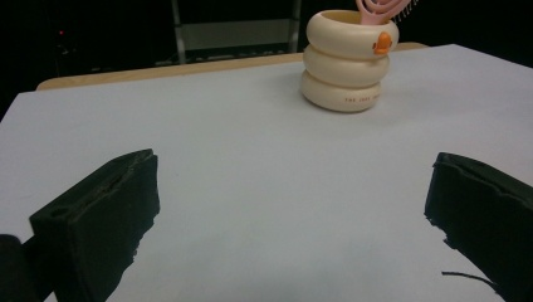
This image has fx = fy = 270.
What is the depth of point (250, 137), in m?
0.284
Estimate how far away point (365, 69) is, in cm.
29.7
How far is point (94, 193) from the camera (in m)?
0.064
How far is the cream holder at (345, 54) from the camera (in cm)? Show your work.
Real size ≈ 9.5 cm
Opposite edges: (305, 49), (385, 72)
Size in the image = √((385 - 305)² + (72 - 49)²) = 83 px
Distance = focal length × real size / size in the image = 270 × 9.5 / 83 = 30.9 cm
